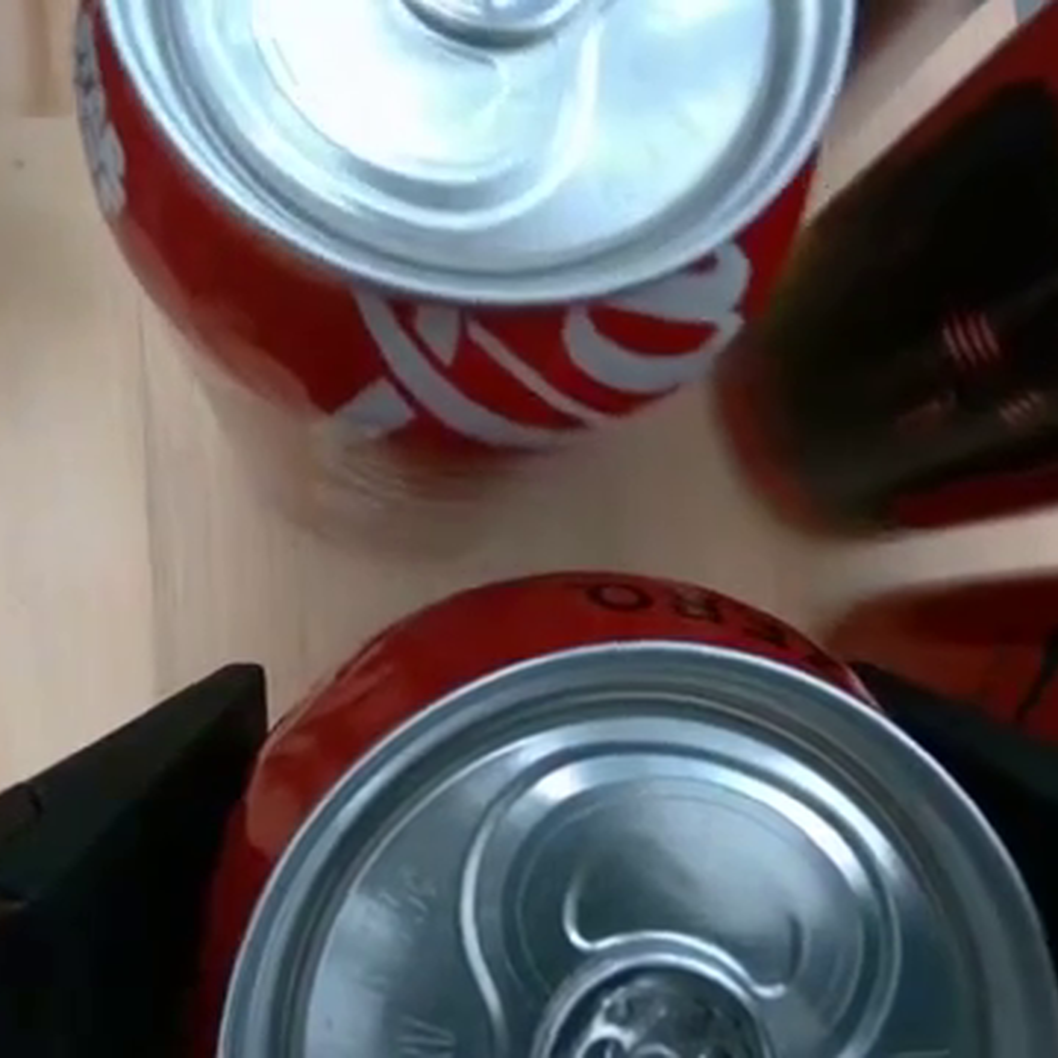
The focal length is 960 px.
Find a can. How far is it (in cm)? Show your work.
Pixel: (603, 841)
Edge pixels: (236, 815), (980, 815)
Size in pixels = 980 − 236 = 744 px
Actual size ≈ 5.4 cm
Distance = focal length × actual size ÷ size in pixels = 960 × 5.4 ÷ 744 = 7.0 cm
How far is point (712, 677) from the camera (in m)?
0.068
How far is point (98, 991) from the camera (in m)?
0.068
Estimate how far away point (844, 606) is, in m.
0.338
